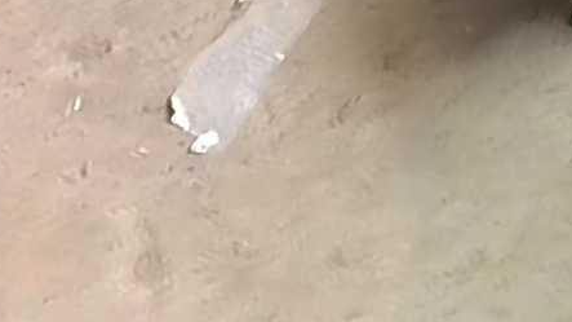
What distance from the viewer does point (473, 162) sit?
1.636 feet

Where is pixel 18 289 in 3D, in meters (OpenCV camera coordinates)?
(-0.173, 0.083, 0.525)

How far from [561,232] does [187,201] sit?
238 millimetres

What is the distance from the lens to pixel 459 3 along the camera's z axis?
483 mm

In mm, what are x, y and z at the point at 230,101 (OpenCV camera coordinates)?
(-35, -38, 502)

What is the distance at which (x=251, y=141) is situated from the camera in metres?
0.504

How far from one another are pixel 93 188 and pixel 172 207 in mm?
52

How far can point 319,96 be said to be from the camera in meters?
0.501

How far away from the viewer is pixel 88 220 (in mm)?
517

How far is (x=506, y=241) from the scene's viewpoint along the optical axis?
0.501m

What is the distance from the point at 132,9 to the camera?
0.503m

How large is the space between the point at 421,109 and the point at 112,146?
0.198 meters

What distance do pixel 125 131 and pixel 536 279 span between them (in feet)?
0.917

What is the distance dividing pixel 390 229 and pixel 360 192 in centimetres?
3.1

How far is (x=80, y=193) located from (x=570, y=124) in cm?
31.4

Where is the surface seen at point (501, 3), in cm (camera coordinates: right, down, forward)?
(13.3, -9.7, 48.1)

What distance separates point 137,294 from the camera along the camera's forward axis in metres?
0.523

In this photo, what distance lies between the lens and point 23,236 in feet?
1.710
